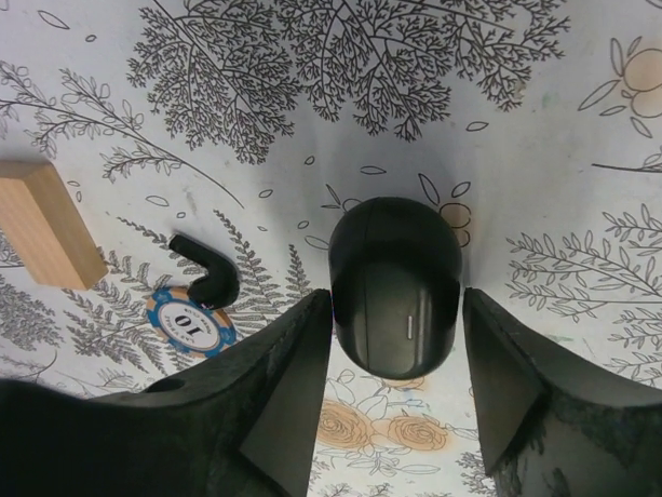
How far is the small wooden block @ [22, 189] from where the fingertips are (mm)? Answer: 133
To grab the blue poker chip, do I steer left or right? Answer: left
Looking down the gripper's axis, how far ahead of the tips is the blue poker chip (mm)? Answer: 17
